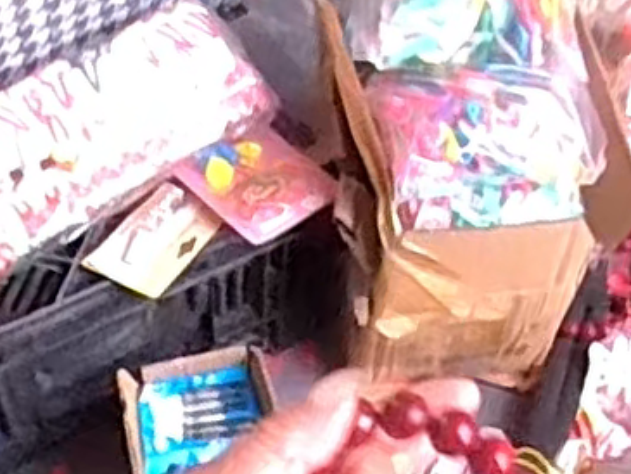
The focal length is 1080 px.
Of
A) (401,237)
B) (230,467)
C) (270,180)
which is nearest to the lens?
(230,467)

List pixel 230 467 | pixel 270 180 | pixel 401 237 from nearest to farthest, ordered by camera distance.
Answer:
pixel 230 467, pixel 401 237, pixel 270 180

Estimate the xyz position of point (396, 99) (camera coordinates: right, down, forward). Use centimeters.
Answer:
(5.1, -8.7, 67.9)

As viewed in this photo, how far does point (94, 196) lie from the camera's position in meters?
0.700

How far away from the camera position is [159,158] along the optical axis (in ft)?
2.354

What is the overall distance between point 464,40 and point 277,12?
0.496 meters

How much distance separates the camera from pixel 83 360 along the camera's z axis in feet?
2.608

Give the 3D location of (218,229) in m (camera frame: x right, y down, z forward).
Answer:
(-0.066, -0.005, 0.747)

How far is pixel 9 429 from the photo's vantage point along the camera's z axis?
0.778 m

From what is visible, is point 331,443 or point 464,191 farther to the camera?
point 464,191

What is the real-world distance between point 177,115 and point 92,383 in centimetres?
22.0

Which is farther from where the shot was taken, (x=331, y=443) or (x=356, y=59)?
(x=356, y=59)

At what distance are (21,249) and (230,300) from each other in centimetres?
18.2

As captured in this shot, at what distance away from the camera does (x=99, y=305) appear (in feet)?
2.392

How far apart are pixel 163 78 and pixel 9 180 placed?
119mm

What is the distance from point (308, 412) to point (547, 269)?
1.452ft

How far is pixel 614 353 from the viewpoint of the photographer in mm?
866

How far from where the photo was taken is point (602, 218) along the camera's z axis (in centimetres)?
71.4

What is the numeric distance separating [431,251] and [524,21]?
0.157 metres

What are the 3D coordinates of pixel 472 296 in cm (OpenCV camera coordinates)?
(10.6, 4.0, 72.1)

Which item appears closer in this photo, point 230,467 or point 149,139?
point 230,467

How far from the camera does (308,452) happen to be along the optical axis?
0.983 feet

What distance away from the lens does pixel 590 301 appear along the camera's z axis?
0.896m
